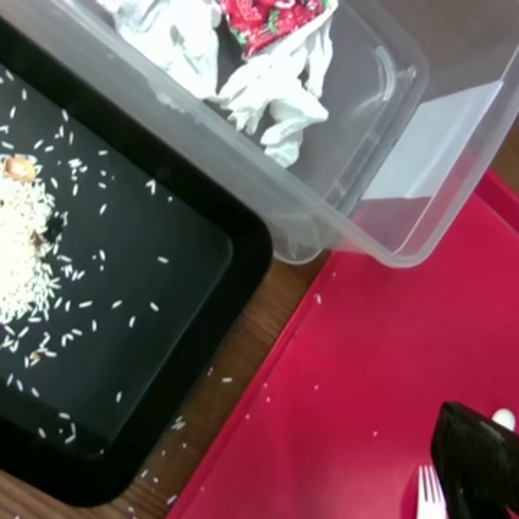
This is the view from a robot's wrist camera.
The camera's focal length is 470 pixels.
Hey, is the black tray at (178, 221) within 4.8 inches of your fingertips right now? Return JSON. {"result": false}
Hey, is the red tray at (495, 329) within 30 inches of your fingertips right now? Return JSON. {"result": true}
